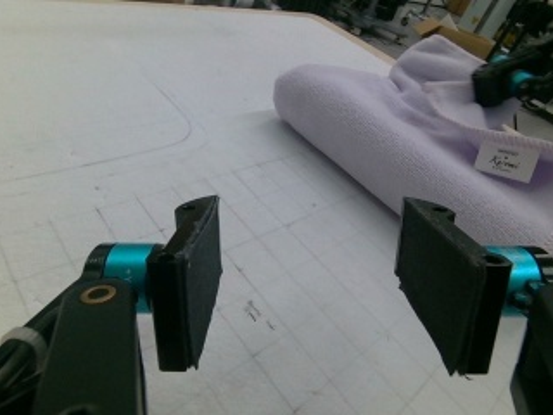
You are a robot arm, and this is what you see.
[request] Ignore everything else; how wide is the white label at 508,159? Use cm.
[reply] approximately 1.5 cm
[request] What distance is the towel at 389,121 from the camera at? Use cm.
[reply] approximately 22.6 cm
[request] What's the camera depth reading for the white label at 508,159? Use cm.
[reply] approximately 20.9 cm
